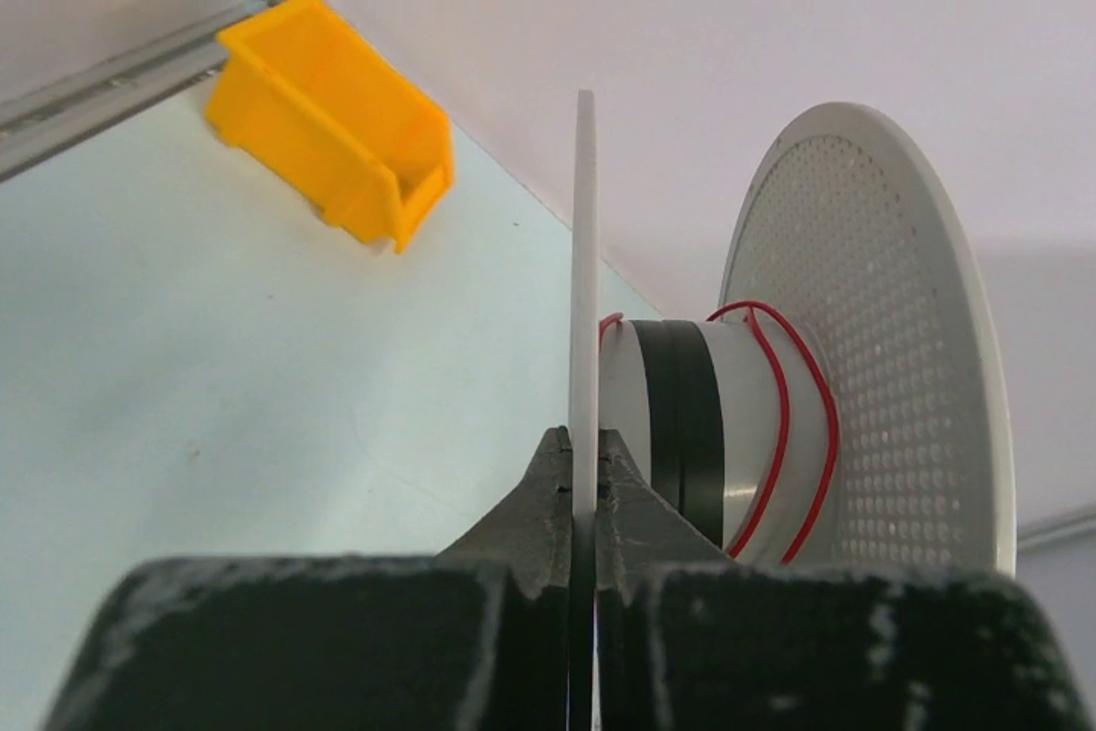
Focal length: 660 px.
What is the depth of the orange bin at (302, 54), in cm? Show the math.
Real span ≈ 12.8 cm
Edges: (282, 178), (379, 56)
Span in pixels = √((379 − 282)² + (178 − 56)²) = 156 px
Depth = focal length × real span ÷ span in pixels = 660 × 12.8 ÷ 156 = 54.2 cm
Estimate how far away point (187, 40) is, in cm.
53.5
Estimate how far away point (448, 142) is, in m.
0.57
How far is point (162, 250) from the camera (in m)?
0.41
